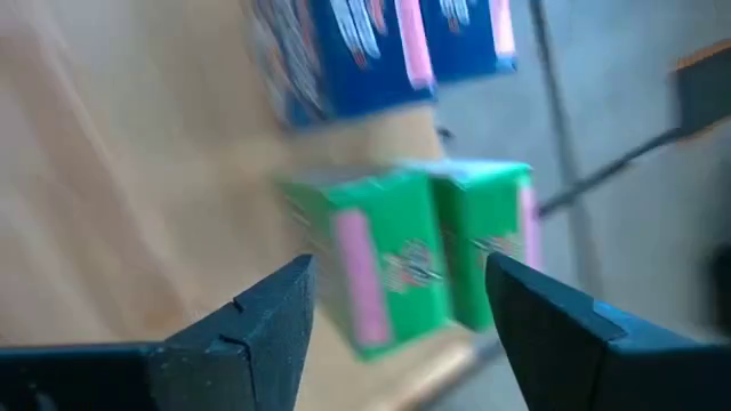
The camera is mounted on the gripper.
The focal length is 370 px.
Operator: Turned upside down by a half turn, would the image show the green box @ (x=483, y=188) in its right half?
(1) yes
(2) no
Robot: (2)
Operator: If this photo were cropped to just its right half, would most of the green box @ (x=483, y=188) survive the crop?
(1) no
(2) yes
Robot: (2)
